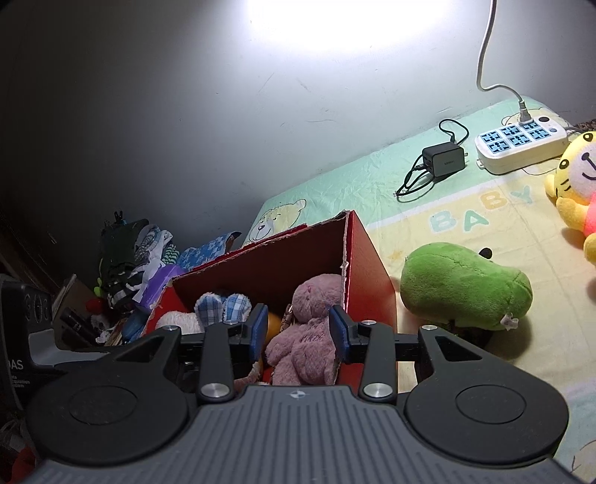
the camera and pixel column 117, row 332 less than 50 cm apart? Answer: no
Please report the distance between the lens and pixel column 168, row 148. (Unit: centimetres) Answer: 71.4 cm
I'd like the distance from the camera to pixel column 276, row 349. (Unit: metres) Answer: 0.235 m
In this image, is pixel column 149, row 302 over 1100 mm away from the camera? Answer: no
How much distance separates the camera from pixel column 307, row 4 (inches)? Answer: 16.4 in
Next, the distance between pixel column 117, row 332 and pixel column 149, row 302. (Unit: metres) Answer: 0.267 m
